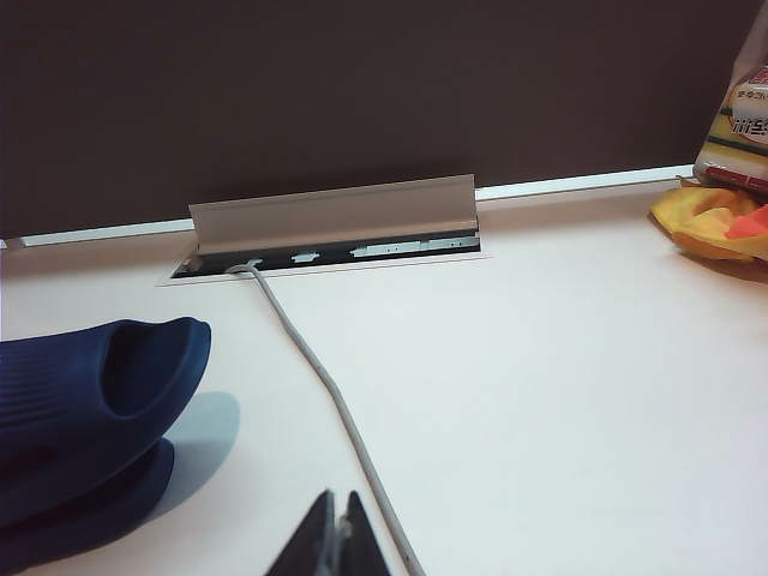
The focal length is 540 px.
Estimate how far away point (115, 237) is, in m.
0.805
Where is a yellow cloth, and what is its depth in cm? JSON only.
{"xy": [714, 221], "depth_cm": 51.6}
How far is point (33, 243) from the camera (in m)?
0.825
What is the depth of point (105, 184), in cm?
74.0
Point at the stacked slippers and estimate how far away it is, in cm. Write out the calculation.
Position in the image: (84, 384)
Edges: (105, 324), (105, 544)
Apparent size = 544 - 324 = 220 px
Actual size ~ 14.1 cm
Depth = focal length * actual size / apparent size = 540 * 14.1 / 220 = 34.6 cm
